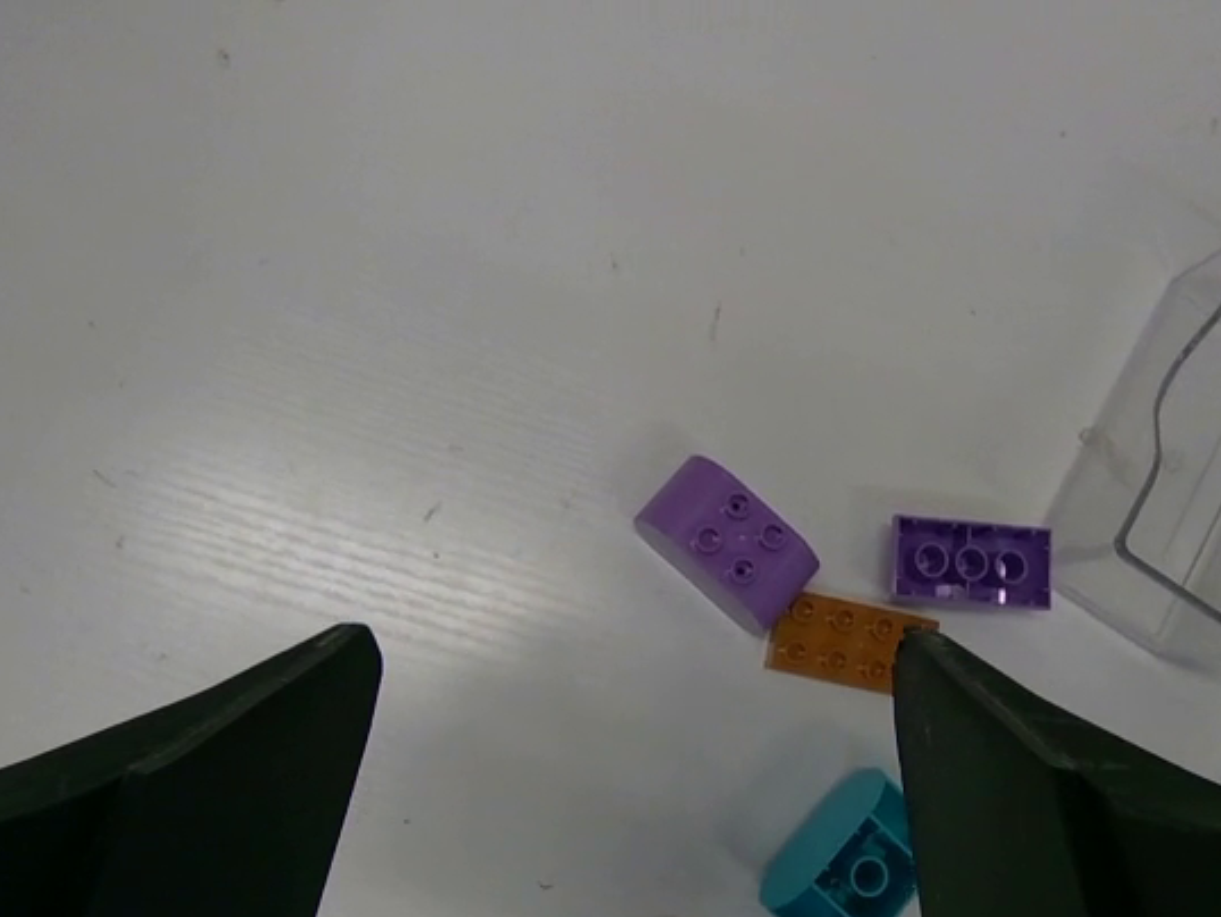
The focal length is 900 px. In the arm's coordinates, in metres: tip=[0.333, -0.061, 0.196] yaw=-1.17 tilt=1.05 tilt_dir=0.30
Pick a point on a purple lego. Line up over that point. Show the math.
Purple lego: pixel (706, 525)
Spot straight below the gripper: (551, 671)
Gap right in the picture ≈ 0.049 m
Gap up in the picture ≈ 0.049 m
Picture right, in the arm's axes = (cos(yaw), sin(yaw)) = (cos(-1.17), sin(-1.17)) = (0.390, -0.921)
Picture up, in the arm's axes = (-sin(yaw), cos(yaw)) = (0.921, 0.390)
Move = gap right · picture right + gap up · picture up = 0.049 · (0.390, -0.921) + 0.049 · (0.921, 0.390) = (0.064, -0.026) m
Goal = tip + move = (0.333, -0.061) + (0.064, -0.026) = (0.397, -0.087) m
Length of the move = √(0.064² + (-0.026)²) = 0.069 m
Lined up already (within 0.02 m)? 0.069 ≥ 0.02, so no
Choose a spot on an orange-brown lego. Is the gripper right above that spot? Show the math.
Orange-brown lego: pixel (827, 638)
Spot straight below the gripper: (551, 671)
Gap right in the picture ≈ 0.102 m
Gap up in the picture ≈ 0.013 m
Picture right, in the arm's axes = (cos(yaw), sin(yaw)) = (cos(-1.17), sin(-1.17)) = (0.390, -0.921)
Picture up, in the arm's axes = (-sin(yaw), cos(yaw)) = (0.921, 0.390)
Move = gap right · picture right + gap up · picture up = 0.102 · (0.390, -0.921) + 0.013 · (0.921, 0.390) = (0.052, -0.089) m
Goal = tip + move = (0.333, -0.061) + (0.052, -0.089) = (0.385, -0.150) m
Length of the move = √(0.052² + (-0.089)²) = 0.103 m
Lined up (within 0.02 m)? 0.103 ≥ 0.02, so no
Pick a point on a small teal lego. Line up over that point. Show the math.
Small teal lego: pixel (838, 881)
Spot straight below the gripper: (551, 671)
Gap right in the picture ≈ 0.096 m
Gap up in the picture ≈ -0.069 m
Picture right, in the arm's axes = (cos(yaw), sin(yaw)) = (cos(-1.17), sin(-1.17)) = (0.390, -0.921)
Picture up, in the arm's axes = (-sin(yaw), cos(yaw)) = (0.921, 0.390)
Move = gap right · picture right + gap up · picture up = 0.096 · (0.390, -0.921) + (-0.069) · (0.921, 0.390) = (-0.026, -0.115) m
Goal = tip + move = (0.333, -0.061) + (-0.026, -0.115) = (0.307, -0.176) m
Length of the move = √((-0.026)² + (-0.115)²) = 0.118 m
Lined up already (within 0.02 m)? 0.118 ≥ 0.02, so no
